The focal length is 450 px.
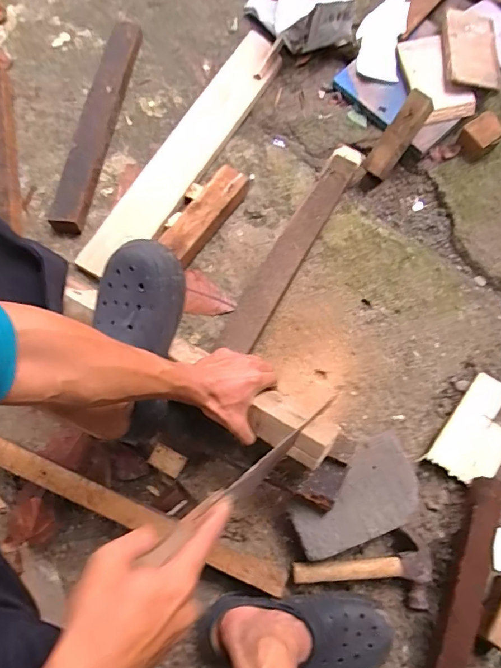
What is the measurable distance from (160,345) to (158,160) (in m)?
0.516

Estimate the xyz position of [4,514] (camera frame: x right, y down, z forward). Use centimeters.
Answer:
(-40.7, 30.1, 71.9)

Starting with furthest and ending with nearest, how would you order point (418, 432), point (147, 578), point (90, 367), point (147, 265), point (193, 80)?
point (193, 80)
point (418, 432)
point (147, 265)
point (90, 367)
point (147, 578)

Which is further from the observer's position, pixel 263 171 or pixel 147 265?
pixel 263 171

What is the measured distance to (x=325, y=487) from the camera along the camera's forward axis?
60.1 centimetres

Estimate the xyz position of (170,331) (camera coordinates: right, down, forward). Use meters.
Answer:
(-0.105, -0.001, 0.589)

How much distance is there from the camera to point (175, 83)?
3.360 feet

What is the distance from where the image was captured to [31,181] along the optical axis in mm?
952

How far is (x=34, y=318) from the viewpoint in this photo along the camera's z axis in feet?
1.198

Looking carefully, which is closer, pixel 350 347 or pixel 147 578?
pixel 147 578

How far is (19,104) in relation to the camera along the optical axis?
102.0cm

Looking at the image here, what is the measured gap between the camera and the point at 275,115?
99.0cm

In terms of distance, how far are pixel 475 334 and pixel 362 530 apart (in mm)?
409

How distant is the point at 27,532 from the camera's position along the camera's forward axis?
70.3cm

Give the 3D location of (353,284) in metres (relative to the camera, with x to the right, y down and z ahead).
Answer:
(0.191, -0.087, 0.839)

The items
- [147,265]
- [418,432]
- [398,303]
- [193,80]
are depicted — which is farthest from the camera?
[193,80]

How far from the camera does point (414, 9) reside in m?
1.020

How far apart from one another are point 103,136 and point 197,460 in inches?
26.92

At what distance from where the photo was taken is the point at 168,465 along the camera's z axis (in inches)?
28.33

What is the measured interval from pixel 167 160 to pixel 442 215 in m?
0.562

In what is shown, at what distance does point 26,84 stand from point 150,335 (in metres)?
0.791

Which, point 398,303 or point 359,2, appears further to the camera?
point 359,2

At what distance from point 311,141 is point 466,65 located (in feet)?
1.087
